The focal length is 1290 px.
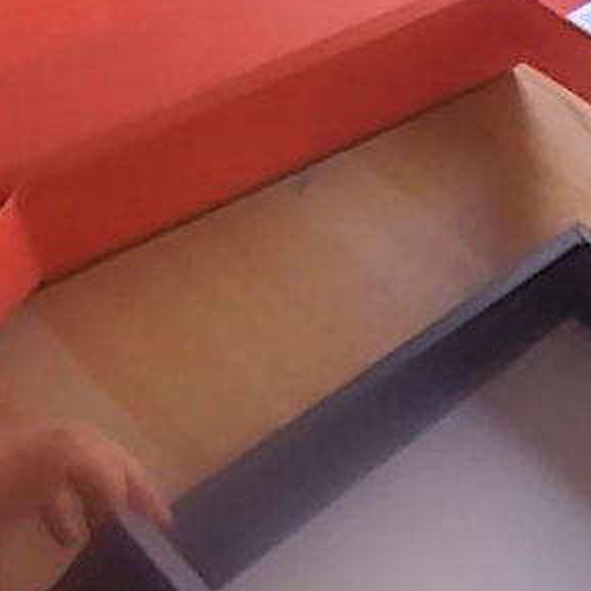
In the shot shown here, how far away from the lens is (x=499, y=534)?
0.675 metres

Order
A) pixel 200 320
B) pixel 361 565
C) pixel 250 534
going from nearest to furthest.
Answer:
pixel 250 534 < pixel 361 565 < pixel 200 320

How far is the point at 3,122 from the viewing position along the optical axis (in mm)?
723

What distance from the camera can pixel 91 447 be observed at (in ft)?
1.711

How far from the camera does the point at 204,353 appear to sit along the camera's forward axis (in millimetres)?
739

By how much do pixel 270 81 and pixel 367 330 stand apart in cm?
16.0

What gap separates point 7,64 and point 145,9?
9.3cm

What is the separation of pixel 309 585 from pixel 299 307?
0.159 metres

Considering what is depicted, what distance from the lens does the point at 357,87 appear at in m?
0.801

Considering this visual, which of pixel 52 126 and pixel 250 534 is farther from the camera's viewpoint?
pixel 52 126

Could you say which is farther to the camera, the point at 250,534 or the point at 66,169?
the point at 66,169

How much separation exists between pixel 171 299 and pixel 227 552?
19.0 centimetres

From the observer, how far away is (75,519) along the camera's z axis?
590mm

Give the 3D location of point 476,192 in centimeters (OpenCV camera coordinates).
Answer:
(11.0, -6.3, 78.3)

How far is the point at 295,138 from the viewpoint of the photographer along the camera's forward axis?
79.8 centimetres

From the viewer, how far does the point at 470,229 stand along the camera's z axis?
2.524ft

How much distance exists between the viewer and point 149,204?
761 millimetres

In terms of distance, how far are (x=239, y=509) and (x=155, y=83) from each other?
268mm

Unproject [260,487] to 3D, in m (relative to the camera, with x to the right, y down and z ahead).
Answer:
(-0.016, 0.088, 0.609)

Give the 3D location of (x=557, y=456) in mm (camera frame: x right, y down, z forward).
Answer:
(135, 82, 682)

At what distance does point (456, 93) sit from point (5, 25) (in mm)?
289

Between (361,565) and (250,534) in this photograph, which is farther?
(361,565)

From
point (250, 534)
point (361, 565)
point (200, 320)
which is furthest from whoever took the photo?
point (200, 320)
